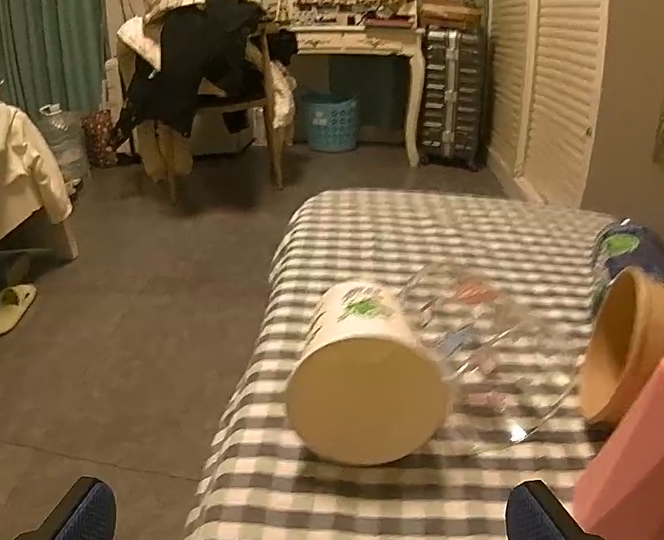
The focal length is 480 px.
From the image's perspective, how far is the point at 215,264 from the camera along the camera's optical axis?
143.6cm

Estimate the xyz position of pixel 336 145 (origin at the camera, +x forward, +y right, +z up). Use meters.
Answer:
(2.485, 0.028, 0.669)

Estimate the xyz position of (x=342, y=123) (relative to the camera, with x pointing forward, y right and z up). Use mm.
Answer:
(2429, 61, 775)

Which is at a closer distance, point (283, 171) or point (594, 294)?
point (594, 294)

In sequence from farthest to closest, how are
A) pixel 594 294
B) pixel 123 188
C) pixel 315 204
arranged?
1. pixel 123 188
2. pixel 315 204
3. pixel 594 294

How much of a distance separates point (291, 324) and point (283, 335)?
0.54 inches

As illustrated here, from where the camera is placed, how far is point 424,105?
7.218ft

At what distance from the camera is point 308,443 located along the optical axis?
204 millimetres

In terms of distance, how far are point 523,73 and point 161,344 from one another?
1736 millimetres

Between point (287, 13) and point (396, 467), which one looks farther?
point (287, 13)

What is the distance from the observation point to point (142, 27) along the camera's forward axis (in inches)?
58.04

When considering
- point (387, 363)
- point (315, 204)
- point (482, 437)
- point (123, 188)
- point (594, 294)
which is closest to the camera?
point (387, 363)

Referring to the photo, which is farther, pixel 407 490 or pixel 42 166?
pixel 42 166

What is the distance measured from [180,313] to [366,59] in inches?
71.69

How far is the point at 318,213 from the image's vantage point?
477 millimetres

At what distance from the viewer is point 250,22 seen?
4.663 ft

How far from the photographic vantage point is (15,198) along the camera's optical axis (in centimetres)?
116.9

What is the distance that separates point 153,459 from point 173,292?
59.3 cm

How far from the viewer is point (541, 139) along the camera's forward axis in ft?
5.451

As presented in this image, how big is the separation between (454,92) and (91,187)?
6.089 ft

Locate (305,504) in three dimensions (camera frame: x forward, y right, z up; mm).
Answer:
(189, -11, -101)

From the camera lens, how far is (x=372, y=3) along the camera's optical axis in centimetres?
213.3

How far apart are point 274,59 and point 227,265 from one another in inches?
36.27
